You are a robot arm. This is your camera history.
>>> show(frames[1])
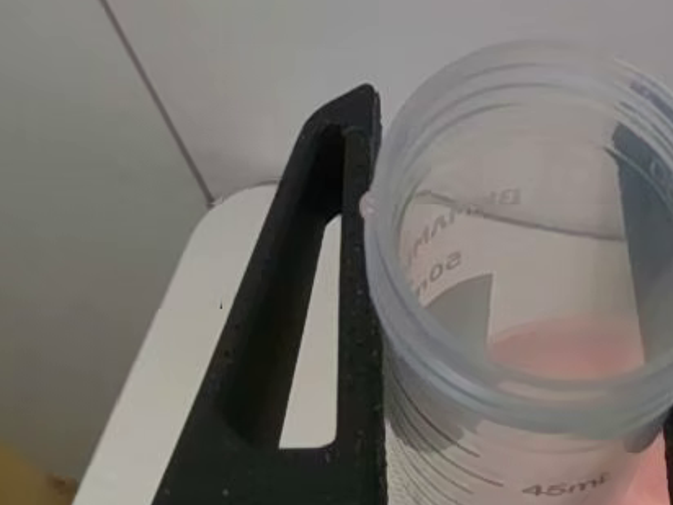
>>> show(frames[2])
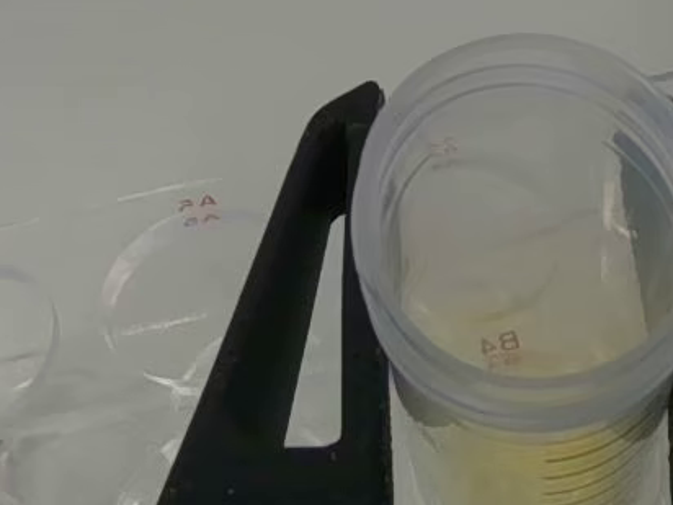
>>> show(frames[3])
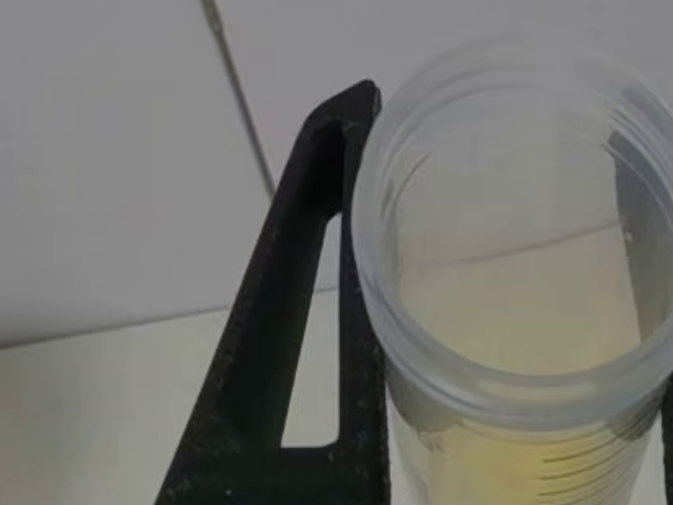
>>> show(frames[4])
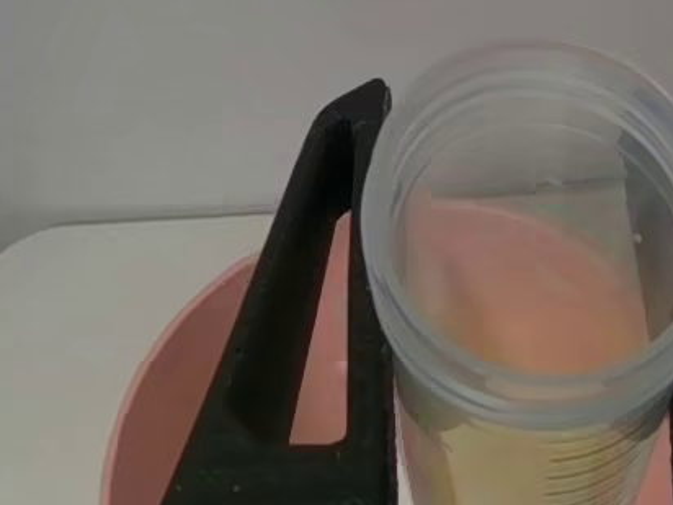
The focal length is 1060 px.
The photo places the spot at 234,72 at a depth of 14.0 in.
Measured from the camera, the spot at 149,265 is 16.1 in away.
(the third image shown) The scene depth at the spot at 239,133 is 17.0 in.
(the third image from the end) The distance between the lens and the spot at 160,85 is 11.8 in.
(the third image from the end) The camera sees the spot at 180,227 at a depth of 10.5 in.
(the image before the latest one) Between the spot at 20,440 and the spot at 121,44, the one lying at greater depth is the spot at 20,440.
